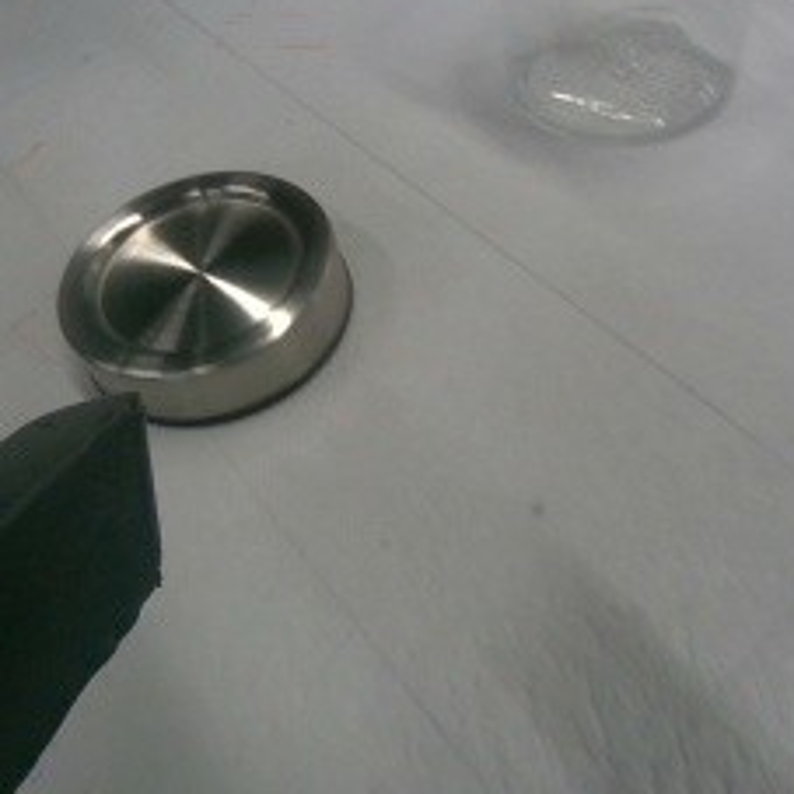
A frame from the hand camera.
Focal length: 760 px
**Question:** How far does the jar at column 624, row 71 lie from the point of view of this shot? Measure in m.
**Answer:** Seen from the camera, the jar at column 624, row 71 lies at a depth of 0.26 metres.

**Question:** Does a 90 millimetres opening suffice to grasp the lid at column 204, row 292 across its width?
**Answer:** yes

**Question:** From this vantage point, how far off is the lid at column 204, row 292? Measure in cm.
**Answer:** Measured from the camera, the lid at column 204, row 292 is 19 centimetres away.

